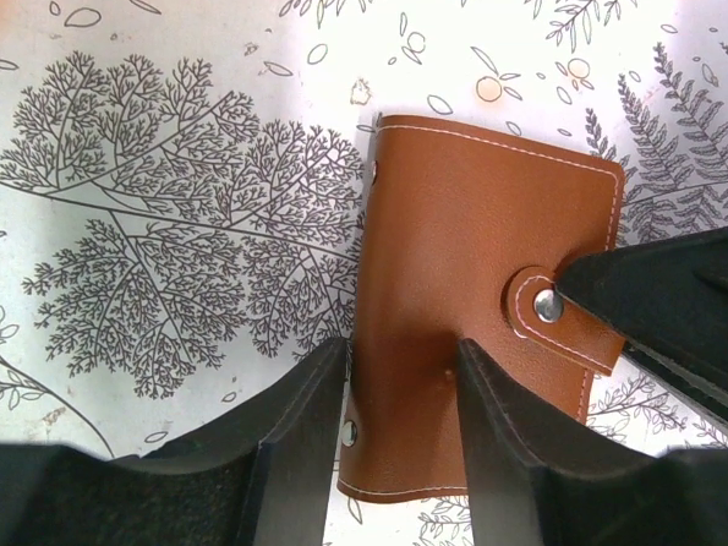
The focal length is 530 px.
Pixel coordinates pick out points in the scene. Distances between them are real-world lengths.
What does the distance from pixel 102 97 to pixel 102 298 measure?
0.05 meters

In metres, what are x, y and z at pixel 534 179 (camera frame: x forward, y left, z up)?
(0.150, -0.050, 0.027)

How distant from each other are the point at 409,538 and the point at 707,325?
0.11 meters

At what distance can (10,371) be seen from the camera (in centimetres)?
13.9

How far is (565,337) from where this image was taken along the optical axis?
0.494ft

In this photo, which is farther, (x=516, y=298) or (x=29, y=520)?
(x=516, y=298)

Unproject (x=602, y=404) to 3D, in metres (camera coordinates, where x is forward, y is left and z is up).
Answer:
(0.173, -0.082, -0.045)

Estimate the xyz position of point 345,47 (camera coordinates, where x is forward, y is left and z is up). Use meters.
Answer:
(0.154, 0.005, 0.065)

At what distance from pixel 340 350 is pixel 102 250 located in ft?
0.22

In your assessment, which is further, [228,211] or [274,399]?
[228,211]

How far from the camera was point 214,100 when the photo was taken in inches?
5.82

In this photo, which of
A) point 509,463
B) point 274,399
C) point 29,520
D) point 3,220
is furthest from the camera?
point 3,220

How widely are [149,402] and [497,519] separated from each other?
0.332 feet

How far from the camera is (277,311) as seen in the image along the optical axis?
5.97 inches

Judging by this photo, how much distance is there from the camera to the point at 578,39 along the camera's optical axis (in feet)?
0.55

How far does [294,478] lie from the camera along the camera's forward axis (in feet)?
0.28

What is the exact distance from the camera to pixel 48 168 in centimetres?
14.0

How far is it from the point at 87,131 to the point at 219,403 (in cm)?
7.9

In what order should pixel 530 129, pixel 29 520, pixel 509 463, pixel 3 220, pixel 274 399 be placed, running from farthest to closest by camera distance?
1. pixel 530 129
2. pixel 3 220
3. pixel 274 399
4. pixel 509 463
5. pixel 29 520

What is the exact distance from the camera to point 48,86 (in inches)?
5.51

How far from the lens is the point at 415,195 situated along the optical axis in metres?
0.14
